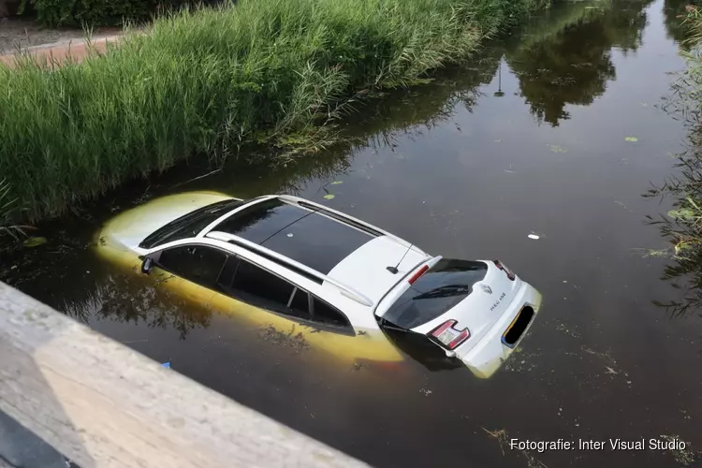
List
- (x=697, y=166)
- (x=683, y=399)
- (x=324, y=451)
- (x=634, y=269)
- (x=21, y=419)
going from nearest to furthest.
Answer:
(x=324, y=451) < (x=21, y=419) < (x=683, y=399) < (x=634, y=269) < (x=697, y=166)

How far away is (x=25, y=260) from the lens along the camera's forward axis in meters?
6.71

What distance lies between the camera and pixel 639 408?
461 centimetres

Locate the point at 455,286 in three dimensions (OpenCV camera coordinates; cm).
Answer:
(94, 48, 502)

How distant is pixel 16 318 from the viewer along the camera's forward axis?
2.35m

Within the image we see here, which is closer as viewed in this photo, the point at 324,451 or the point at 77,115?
the point at 324,451

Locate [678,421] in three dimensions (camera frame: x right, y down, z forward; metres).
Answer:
(2.64, 1.51, 4.49)

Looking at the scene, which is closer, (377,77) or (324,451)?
(324,451)

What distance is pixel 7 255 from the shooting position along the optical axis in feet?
22.1

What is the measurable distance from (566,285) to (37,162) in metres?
6.58

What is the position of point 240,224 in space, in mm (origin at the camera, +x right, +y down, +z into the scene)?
(-1128, -100, 5664)

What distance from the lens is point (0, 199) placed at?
6.59 metres

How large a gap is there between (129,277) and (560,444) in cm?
461

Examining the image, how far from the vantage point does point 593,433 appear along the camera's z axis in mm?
4383

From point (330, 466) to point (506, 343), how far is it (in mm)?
3403

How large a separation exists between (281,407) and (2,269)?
4.12 meters

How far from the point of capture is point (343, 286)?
4.83 metres

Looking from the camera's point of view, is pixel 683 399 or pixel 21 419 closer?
pixel 21 419

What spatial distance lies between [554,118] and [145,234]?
341 inches

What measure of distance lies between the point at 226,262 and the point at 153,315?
1.05 meters

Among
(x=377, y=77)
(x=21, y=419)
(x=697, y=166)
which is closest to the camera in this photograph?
(x=21, y=419)

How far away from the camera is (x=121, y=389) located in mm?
2023

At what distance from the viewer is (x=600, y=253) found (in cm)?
681
